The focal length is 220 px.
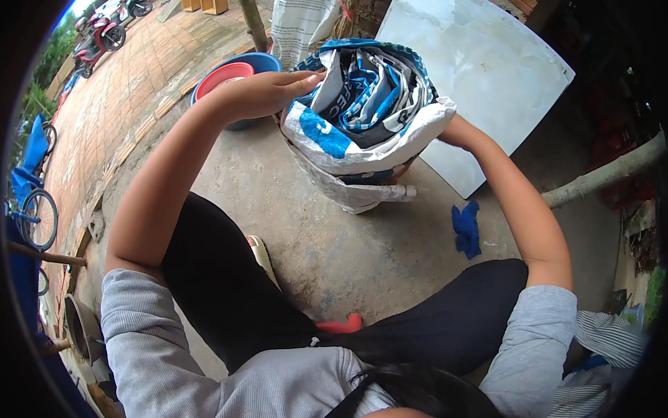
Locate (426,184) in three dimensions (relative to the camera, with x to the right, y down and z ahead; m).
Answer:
(0.318, -0.083, 0.705)

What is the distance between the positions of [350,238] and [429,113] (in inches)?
21.29

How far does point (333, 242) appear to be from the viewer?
68.4cm

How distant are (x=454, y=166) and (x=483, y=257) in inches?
13.54

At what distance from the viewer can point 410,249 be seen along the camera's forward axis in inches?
26.25

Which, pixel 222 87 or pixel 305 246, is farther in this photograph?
pixel 305 246

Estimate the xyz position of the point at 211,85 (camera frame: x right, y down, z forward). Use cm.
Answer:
(-51.5, -51.3, 69.8)

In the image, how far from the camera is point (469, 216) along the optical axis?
0.66 metres

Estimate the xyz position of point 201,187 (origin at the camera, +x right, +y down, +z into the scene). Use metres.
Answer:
(-0.516, -0.084, 0.735)

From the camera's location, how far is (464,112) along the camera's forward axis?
1.767 feet

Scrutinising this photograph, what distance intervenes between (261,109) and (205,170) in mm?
666

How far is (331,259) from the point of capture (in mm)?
671

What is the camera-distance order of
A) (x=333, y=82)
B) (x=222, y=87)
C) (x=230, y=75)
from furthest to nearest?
(x=230, y=75), (x=333, y=82), (x=222, y=87)

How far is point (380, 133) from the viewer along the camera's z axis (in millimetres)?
232

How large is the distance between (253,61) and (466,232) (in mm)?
1079

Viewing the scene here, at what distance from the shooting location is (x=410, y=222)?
683 millimetres

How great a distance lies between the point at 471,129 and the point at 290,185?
58.5cm

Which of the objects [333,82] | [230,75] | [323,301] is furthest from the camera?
[230,75]

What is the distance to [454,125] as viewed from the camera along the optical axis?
0.989ft

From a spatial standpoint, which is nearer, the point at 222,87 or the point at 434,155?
the point at 222,87

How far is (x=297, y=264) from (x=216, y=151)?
553 mm

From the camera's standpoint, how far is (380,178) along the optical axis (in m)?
0.26

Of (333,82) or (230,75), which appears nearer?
(333,82)
